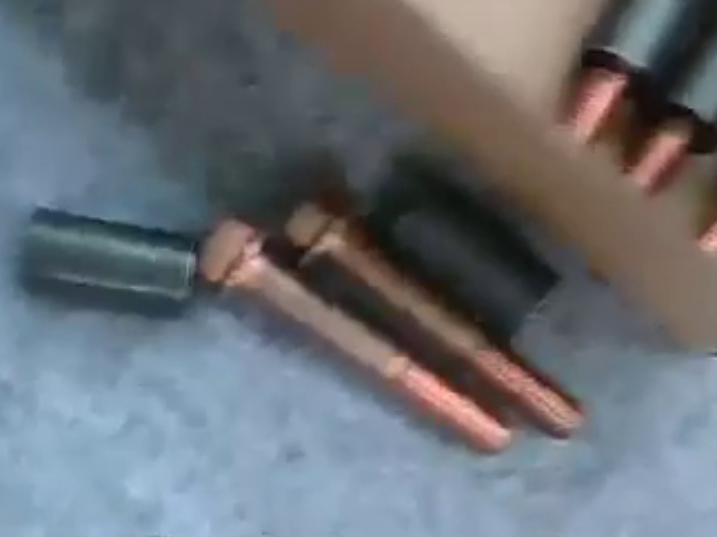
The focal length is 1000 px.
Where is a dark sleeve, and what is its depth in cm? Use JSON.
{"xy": [109, 258], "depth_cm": 21.0}
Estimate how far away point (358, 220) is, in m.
0.218
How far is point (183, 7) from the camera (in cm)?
22.7
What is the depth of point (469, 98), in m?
0.184
